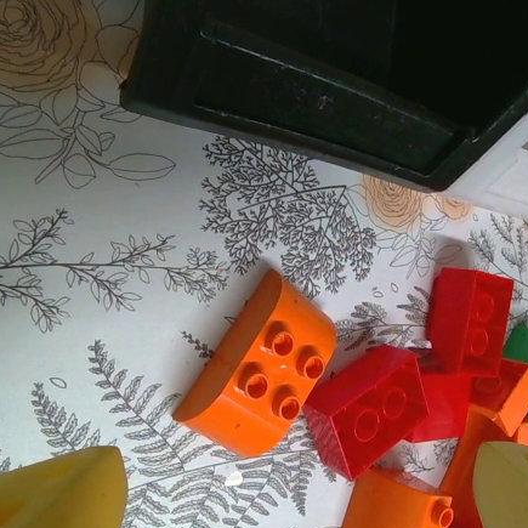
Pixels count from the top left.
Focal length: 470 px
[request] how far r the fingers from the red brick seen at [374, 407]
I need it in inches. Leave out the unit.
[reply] 3.9
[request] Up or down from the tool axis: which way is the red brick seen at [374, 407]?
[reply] down
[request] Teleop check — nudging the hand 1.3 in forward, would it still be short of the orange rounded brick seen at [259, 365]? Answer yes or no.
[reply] Yes.
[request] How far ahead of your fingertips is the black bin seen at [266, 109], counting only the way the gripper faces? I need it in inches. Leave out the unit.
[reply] 2.8
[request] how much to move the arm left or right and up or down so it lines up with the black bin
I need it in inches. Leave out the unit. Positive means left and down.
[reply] 0.4, -2.4
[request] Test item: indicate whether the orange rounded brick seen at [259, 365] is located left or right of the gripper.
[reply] left
